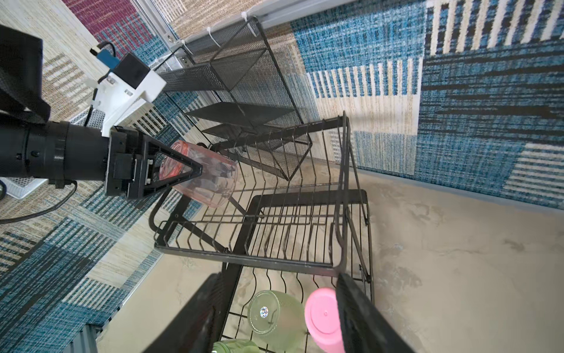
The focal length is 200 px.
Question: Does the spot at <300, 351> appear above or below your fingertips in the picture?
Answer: below

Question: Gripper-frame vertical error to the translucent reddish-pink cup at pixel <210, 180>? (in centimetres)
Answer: 5.7 cm down

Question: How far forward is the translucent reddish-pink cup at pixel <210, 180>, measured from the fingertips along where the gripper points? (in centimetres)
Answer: 20.7 cm

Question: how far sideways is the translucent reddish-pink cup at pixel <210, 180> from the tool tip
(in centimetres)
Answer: 10.2 cm to the left

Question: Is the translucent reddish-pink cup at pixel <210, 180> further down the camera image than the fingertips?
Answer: no

